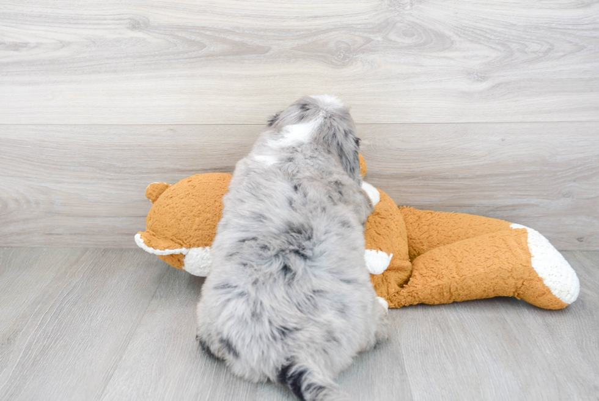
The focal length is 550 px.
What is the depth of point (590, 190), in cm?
81.3
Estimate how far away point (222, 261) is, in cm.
59.2
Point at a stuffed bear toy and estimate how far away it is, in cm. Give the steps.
Position in the image: (392, 247)
Opposite edges: (147, 217), (575, 275)
Size in the image = √((575 − 147)² + (275 − 217)²) = 432 px
Real size ≈ 56.0 cm
Distance from the camera = focal length × real size ÷ size in the image = 550 × 56.0 ÷ 432 = 71.3 cm
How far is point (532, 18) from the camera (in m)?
0.738
